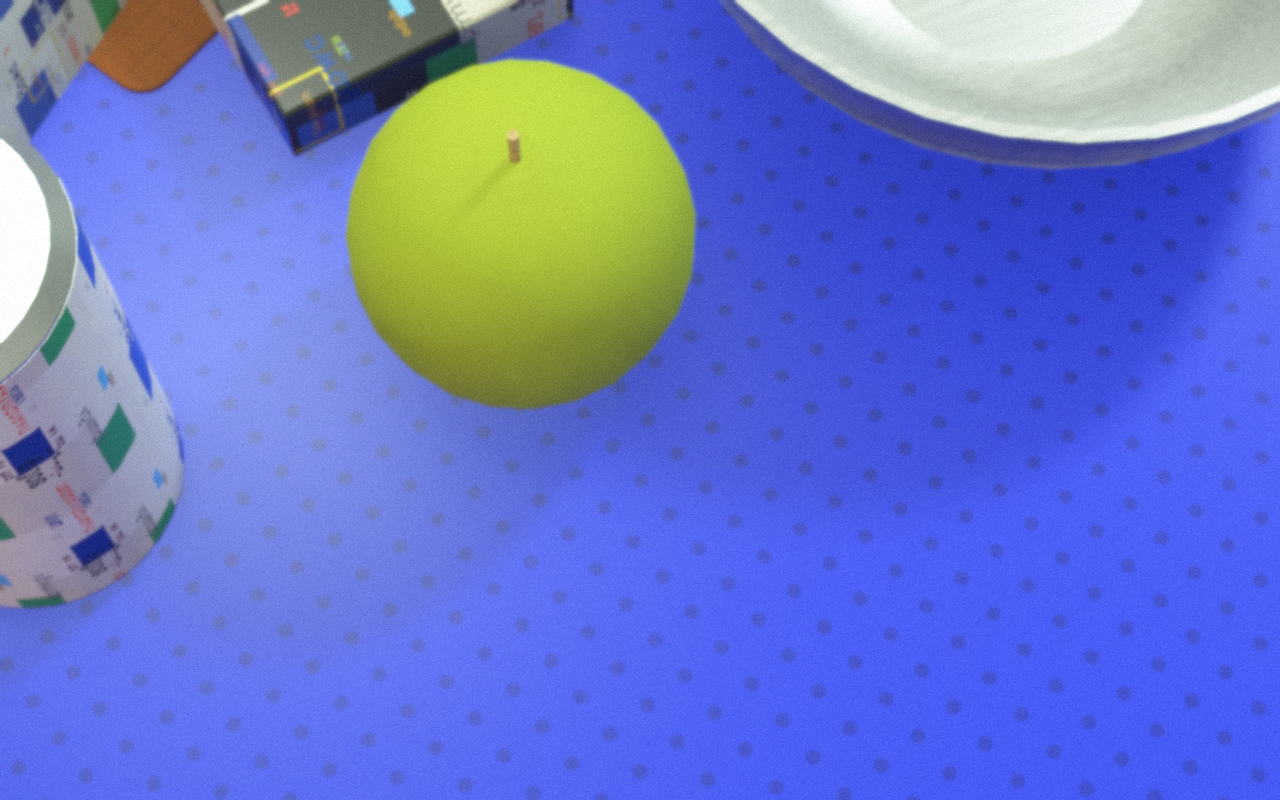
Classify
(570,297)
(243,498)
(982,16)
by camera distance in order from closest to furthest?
(570,297) → (243,498) → (982,16)

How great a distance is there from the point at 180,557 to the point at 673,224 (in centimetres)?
13.9

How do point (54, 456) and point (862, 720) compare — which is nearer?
point (54, 456)

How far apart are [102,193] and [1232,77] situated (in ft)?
0.912

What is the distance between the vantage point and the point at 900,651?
20.21 inches

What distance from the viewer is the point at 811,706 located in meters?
0.508

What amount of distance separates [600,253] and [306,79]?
4.20 inches

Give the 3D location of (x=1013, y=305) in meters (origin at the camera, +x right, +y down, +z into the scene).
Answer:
(0.091, -0.023, 0.546)

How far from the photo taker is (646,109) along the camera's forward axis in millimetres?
566

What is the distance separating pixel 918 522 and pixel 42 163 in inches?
8.54

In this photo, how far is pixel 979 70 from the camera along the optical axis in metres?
0.565

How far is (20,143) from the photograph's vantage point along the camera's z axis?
0.426 m

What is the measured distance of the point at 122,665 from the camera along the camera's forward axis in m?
0.510

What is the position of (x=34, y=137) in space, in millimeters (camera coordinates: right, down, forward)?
(-151, -66, 561)

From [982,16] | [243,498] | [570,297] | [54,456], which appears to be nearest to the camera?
[54,456]

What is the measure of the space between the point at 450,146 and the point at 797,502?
0.119m

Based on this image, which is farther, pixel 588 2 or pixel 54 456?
pixel 588 2

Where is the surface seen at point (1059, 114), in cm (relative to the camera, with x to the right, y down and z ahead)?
(10.3, -7.0, 55.4)

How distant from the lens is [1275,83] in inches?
20.84

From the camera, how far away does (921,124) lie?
1.626ft

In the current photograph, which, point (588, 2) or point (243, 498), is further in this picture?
point (588, 2)

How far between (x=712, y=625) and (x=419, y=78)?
15.5 centimetres

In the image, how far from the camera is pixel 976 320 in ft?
1.788
